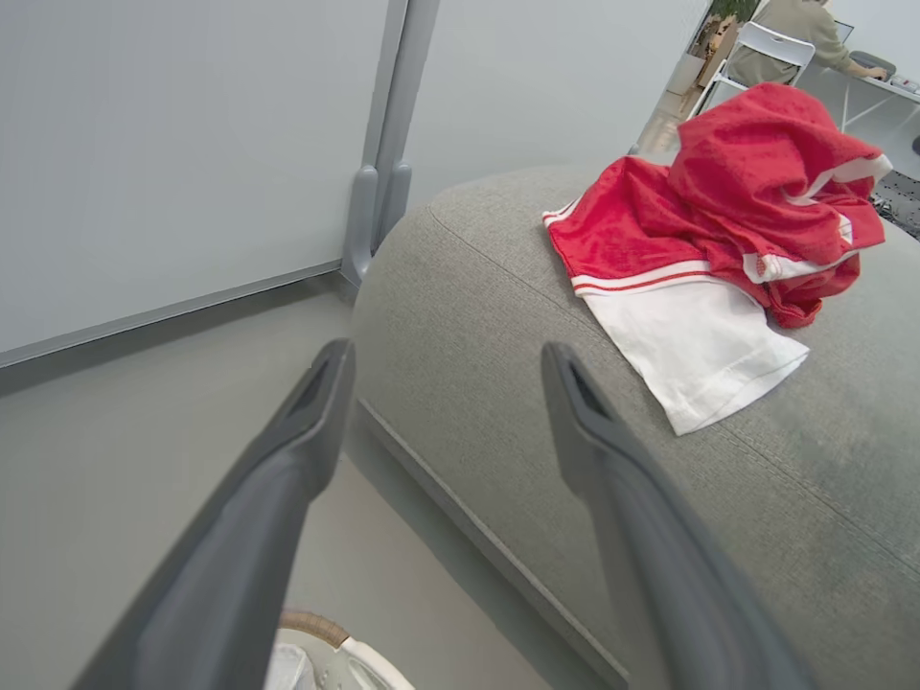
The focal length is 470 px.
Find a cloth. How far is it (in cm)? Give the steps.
Position in the image: (717, 238)
Edges: (610, 335), (871, 146)
Span in pixels = sqrt((871 - 610)^2 + (335 - 146)^2) = 322 px
Real span: about 22.4 cm
Distance from the camera = focal length * real span / span in pixels = 470 * 22.4 / 322 = 32.7 cm
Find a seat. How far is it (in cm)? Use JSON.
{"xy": [760, 39], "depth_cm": 266.3}
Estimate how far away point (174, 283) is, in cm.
57.2
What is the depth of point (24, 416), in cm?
49.9
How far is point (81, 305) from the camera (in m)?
0.504
